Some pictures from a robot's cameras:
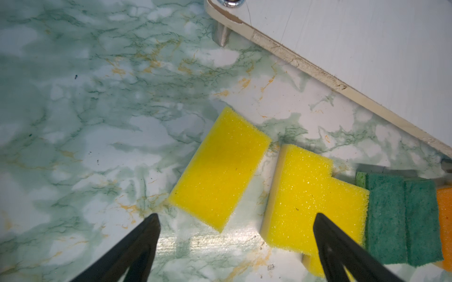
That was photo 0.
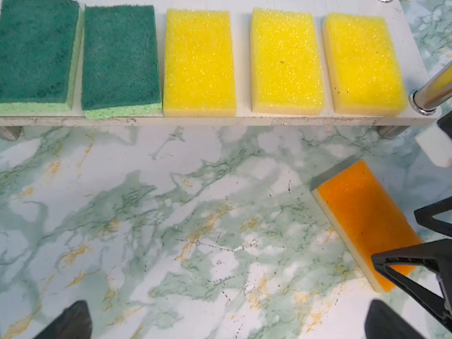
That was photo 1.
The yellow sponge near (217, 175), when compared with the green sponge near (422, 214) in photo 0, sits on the left.
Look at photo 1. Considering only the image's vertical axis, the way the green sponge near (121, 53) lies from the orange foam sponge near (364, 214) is up.
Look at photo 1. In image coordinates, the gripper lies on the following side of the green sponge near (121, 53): right.
